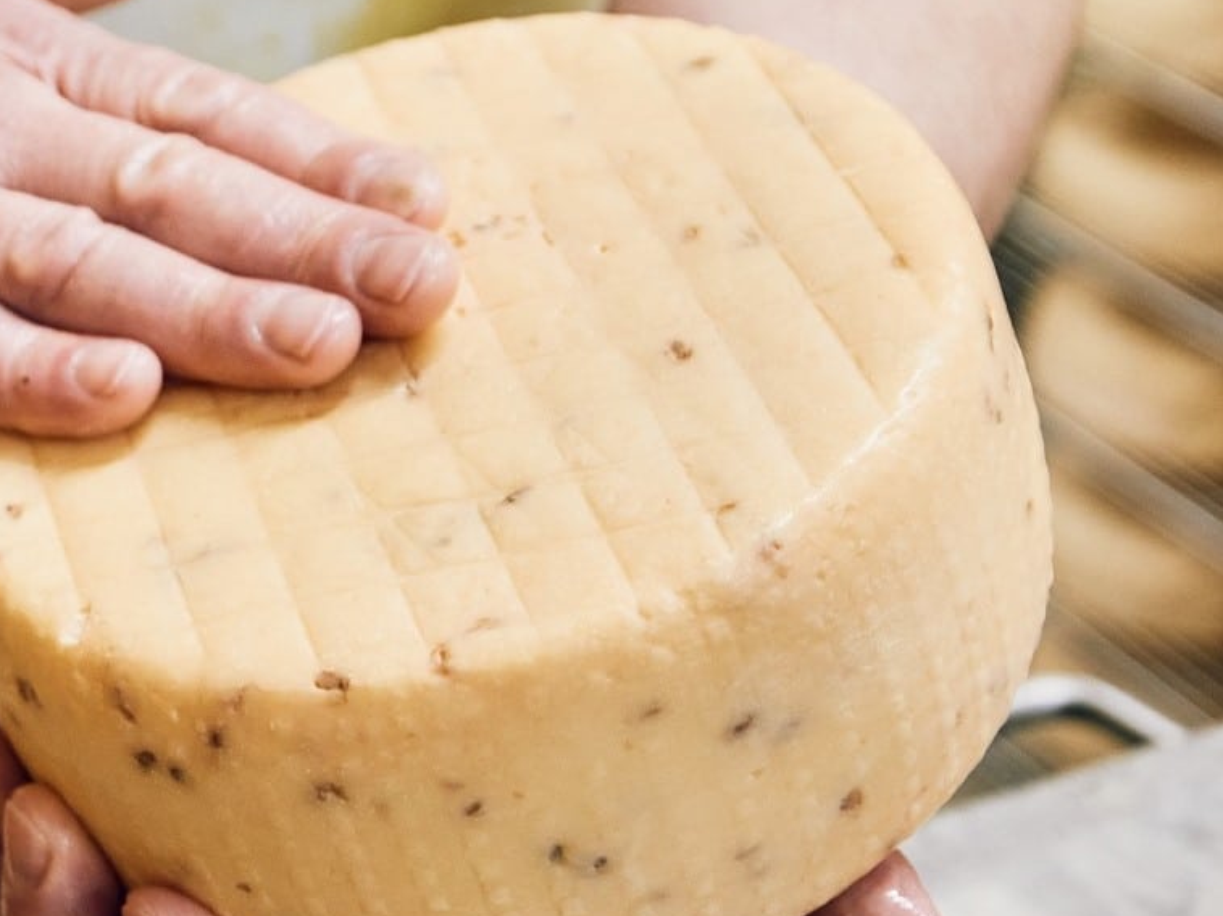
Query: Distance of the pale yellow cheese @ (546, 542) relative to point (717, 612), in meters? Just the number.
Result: 0.03
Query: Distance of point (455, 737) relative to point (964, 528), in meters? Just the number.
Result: 0.10
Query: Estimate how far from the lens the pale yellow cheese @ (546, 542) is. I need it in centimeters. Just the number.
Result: 47
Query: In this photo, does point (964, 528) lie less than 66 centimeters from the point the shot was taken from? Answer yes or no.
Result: yes
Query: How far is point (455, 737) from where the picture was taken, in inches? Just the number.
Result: 18
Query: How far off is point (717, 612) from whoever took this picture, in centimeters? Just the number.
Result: 45
